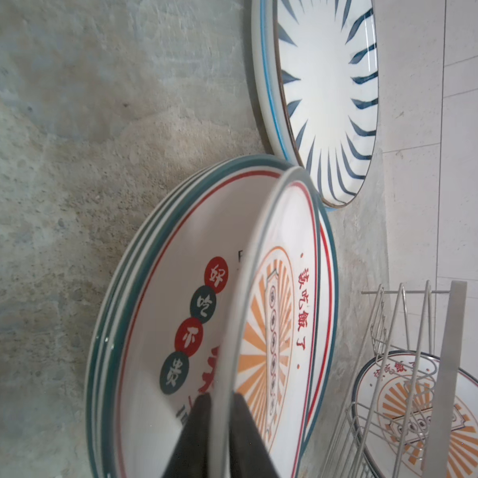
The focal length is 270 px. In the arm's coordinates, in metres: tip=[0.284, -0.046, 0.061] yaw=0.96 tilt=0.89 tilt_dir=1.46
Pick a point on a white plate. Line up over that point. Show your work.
White plate: at (265, 351)
Where the gripper would land: (161, 375)
Gap right in the image: about 0.065 m
Gap up in the image: about -0.007 m, ignoring height (the point only appears above the landing spot because of the viewpoint)
Image right, in the arm's axes = (cos(yaw), sin(yaw)) = (cos(0.96), sin(0.96)) = (0.574, 0.819)
Image up, in the arm's axes = (-sin(yaw), cos(yaw)) = (-0.819, 0.574)
Move = gap right * image right + gap up * image up = 0.065 * (0.574, 0.819) + (-0.007) * (-0.819, 0.574) = (0.043, 0.049) m
New position = tip + move = (0.284, -0.046) + (0.043, 0.049) = (0.327, 0.003) m
Length of the move = sqrt(0.043^2 + 0.049^2) = 0.065 m
Lined up to begin with (within 0.02 m)? 0.065 >= 0.02, so no
